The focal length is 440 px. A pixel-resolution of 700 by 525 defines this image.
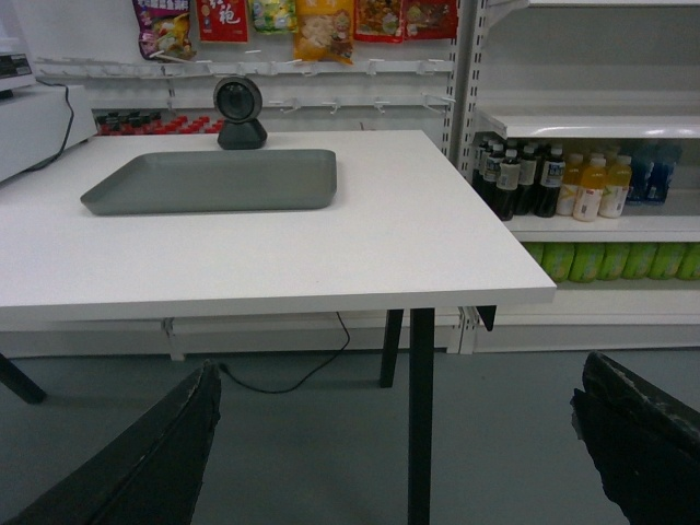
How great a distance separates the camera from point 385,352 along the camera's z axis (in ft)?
3.915

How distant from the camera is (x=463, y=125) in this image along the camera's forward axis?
4.820ft

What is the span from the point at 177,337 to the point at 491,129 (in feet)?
3.721

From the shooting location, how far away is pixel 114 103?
140.0 centimetres

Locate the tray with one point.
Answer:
(213, 181)

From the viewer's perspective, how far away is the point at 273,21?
1261mm

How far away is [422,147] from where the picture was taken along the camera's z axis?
0.901m

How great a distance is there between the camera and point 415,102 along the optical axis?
1.416 m

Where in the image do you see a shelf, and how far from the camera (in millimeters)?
(591, 224), 1303 millimeters

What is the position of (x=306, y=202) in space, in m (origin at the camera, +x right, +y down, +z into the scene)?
(-0.069, -0.094, 0.597)

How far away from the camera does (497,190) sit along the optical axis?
131.8 cm

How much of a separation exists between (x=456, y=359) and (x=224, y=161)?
0.980 meters

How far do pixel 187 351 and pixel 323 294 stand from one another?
3.702 ft

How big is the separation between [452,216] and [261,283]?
28.1cm

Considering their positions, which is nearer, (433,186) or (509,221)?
(433,186)

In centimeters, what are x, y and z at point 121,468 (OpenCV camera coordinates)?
(-3.6, 3.1, 6.7)

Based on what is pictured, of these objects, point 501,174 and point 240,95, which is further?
point 501,174

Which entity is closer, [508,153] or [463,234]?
[463,234]

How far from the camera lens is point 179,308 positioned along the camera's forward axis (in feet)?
1.367
